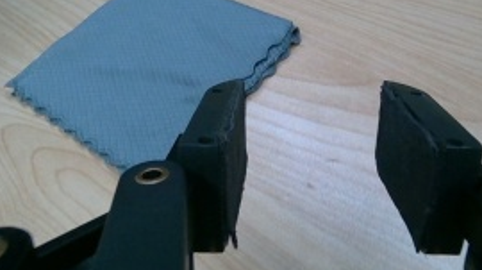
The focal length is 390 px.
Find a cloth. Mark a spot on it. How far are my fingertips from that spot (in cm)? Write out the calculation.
Where the fingertips would meet: at (312, 122), depth ≈ 11.2 cm
Cloth: at (172, 40), depth ≈ 23.2 cm
Ahead = object depth − fingertip depth = 23.2 − 11.2 = 12.0 cm
Right of the fingertips ≈ -7.4 cm
Down from the fingertips ≈ -4.2 cm
Total distance = √(ahead² + right² + down²) = √(12.0² + (-7.4)² + (-4.2)²) = 14.7 cm
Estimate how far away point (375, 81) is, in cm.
20.1
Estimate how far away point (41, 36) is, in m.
0.255
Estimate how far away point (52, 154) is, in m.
0.195
